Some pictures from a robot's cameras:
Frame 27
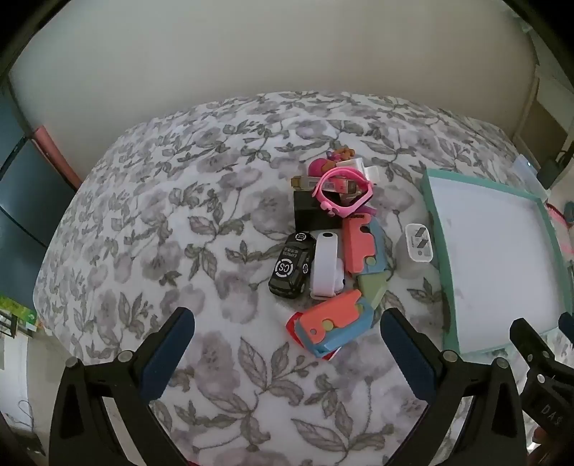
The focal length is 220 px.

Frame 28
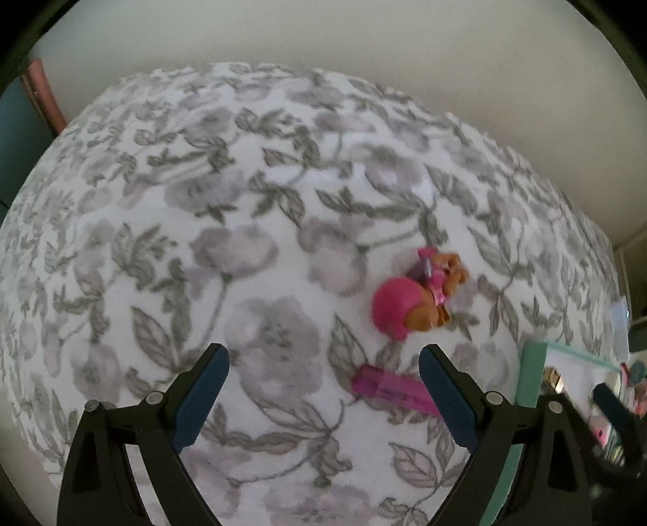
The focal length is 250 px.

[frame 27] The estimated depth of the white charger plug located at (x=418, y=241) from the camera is 181 mm.
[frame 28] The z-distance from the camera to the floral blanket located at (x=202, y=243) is 176 mm.
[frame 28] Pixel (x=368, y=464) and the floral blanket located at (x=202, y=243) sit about 203 mm from each other.
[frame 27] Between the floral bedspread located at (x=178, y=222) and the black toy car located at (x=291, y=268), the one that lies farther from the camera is the floral bedspread.
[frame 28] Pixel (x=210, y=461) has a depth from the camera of 124 mm.
